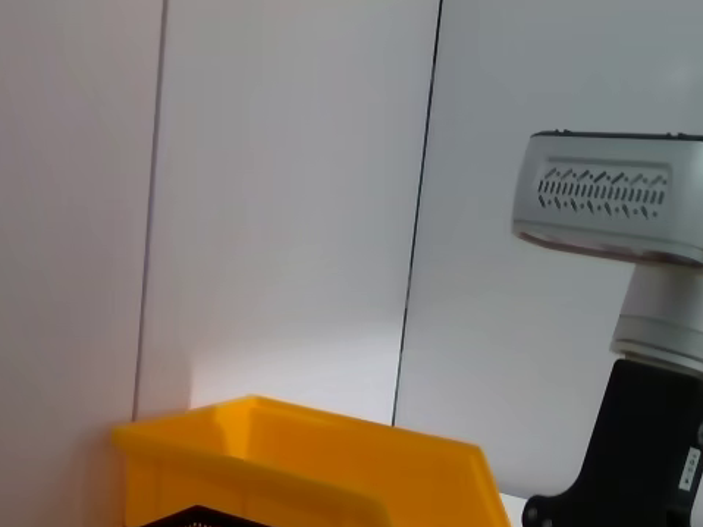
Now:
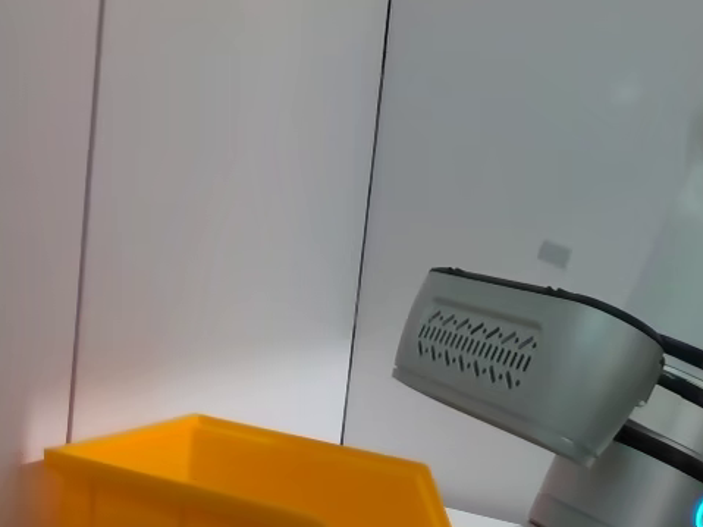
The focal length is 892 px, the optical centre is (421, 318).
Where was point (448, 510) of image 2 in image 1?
[500, 492]
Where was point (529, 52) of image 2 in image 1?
[580, 35]
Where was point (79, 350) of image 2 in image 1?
[144, 332]
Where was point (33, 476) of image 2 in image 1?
[100, 454]
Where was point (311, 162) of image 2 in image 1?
[363, 148]
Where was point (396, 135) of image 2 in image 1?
[447, 121]
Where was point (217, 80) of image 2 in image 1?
[273, 67]
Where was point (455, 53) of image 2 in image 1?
[506, 37]
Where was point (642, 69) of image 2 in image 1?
[696, 50]
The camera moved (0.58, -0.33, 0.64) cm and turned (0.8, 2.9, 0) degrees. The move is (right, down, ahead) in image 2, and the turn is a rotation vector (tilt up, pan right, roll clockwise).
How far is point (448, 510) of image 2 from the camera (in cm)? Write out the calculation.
Same point in image 1: (500, 492)
Lens distortion: small
Without the rotation = (500, 492) rotated by (-0.8, -2.9, 0) degrees = (455, 504)
Parallax in x = 455 - 448 = 7 px, too small to triangulate
Depth ≈ 86.1 cm
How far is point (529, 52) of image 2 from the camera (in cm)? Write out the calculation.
Same point in image 1: (580, 35)
Lens distortion: small
Without the rotation = (580, 35) rotated by (-0.8, -2.9, 0) degrees = (533, 51)
Parallax in x = 533 - 529 = 4 px, too small to triangulate
Depth ≈ 86.1 cm
